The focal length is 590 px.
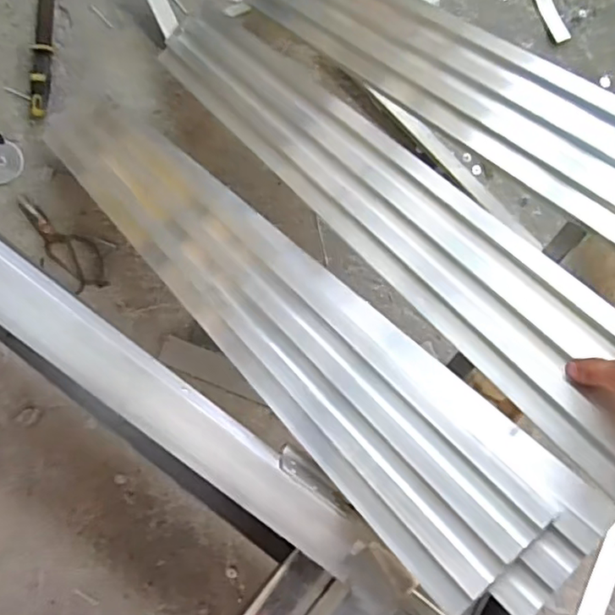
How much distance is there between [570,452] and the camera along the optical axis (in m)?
0.527

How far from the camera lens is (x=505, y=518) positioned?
495 mm

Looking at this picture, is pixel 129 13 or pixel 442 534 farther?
pixel 129 13

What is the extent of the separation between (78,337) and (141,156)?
0.410 meters

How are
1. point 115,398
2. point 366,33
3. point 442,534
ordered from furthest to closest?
point 366,33 → point 115,398 → point 442,534

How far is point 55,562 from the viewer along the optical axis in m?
1.032

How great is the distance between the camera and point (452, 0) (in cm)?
103.3

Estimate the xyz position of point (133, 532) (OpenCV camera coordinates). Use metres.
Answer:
(-0.308, 0.399, 1.040)

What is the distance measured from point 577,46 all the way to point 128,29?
785mm

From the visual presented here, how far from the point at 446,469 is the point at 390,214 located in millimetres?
295

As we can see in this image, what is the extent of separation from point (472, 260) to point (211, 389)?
56.4 cm

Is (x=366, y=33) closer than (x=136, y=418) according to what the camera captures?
No

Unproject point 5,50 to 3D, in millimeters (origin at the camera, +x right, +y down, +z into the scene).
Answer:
(-515, -439, 1008)

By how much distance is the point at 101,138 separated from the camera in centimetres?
91.0

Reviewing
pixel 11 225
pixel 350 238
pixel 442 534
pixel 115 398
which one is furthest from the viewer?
pixel 11 225

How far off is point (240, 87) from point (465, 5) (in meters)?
0.459

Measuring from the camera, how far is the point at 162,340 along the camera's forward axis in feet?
3.351

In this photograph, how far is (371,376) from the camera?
58.4 centimetres

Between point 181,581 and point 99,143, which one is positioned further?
point 181,581

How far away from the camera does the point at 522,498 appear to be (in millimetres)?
488

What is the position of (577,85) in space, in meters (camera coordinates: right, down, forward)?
(0.307, -0.252, 0.665)

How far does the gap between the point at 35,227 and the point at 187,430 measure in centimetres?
63.3

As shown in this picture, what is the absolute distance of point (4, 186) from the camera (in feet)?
3.389
